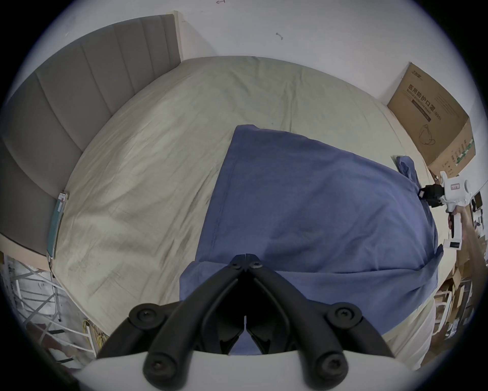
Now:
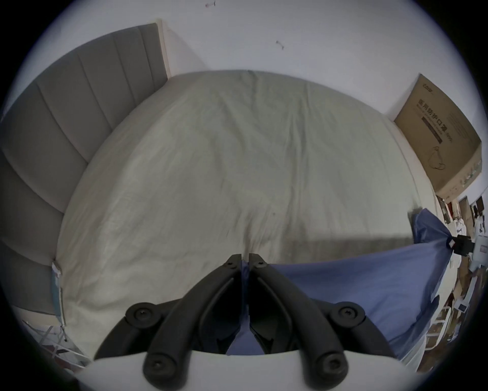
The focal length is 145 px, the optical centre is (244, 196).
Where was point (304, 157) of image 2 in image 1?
[296, 102]
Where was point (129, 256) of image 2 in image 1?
[151, 154]
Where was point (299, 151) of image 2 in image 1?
[292, 99]
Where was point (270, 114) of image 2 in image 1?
[270, 80]
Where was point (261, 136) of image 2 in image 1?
[263, 89]
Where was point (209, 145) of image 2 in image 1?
[224, 92]
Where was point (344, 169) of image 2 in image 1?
[330, 114]
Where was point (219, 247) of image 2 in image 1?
[233, 138]
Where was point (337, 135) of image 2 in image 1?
[325, 97]
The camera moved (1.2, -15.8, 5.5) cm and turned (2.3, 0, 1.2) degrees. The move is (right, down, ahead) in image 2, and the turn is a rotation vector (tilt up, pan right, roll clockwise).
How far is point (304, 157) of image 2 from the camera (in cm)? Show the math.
Match in image 1: (296, 102)
Lens distortion: too large to triangulate
Depth by eye ≈ 26.6 cm
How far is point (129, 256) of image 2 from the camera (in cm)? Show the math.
Match in image 1: (151, 154)
Lens distortion: too large to triangulate
Depth by eye ≈ 16.6 cm
